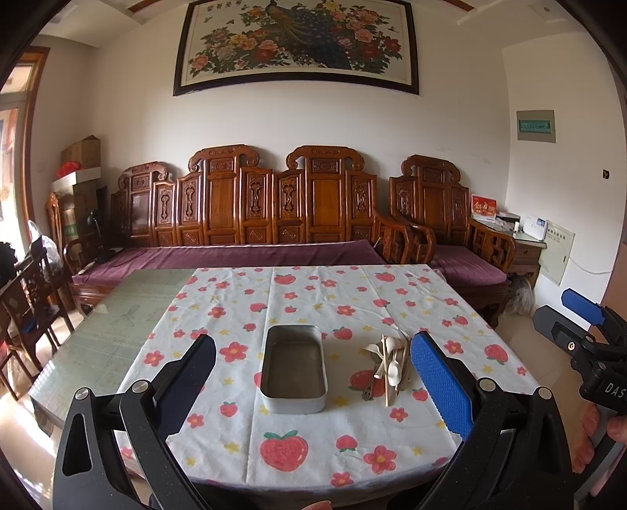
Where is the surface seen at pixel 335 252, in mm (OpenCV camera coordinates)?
(130, -83, 1411)

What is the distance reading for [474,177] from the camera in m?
1.581

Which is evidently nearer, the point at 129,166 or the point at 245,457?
the point at 245,457

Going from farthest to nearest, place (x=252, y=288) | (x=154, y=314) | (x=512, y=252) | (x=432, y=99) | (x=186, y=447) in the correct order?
(x=432, y=99)
(x=512, y=252)
(x=252, y=288)
(x=154, y=314)
(x=186, y=447)

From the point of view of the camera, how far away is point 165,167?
1.434 meters

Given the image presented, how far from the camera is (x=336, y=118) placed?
1419 millimetres

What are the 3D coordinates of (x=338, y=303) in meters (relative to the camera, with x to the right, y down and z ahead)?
(0.078, 0.114, 0.738)

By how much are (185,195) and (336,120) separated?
1176mm

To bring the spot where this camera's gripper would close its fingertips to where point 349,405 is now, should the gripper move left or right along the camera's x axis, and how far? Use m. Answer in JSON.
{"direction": "right", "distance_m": 0.071}

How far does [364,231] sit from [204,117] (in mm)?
1412

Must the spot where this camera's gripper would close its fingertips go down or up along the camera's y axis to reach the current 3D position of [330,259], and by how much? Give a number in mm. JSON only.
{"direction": "up", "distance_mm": 74}

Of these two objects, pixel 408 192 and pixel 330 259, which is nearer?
pixel 330 259

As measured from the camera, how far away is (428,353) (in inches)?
3.70

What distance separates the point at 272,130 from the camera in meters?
1.433

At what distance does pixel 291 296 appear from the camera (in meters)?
0.770

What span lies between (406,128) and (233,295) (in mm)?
1598

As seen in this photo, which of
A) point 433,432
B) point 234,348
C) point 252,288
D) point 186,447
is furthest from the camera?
point 252,288

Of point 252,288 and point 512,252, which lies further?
point 512,252

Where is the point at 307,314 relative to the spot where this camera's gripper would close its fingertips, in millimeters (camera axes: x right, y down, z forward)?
(-16, 101, 557)

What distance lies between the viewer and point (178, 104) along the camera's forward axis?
4.169ft

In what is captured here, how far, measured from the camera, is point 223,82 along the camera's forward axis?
1234 millimetres

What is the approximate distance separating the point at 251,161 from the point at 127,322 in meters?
1.261

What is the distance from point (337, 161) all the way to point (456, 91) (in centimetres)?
124.2

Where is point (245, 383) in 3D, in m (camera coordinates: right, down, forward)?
(-0.140, 0.244, 0.450)

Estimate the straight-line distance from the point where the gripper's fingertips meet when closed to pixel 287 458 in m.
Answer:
0.330

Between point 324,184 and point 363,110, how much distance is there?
0.621m

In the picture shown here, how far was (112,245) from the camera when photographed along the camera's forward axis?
1463 millimetres
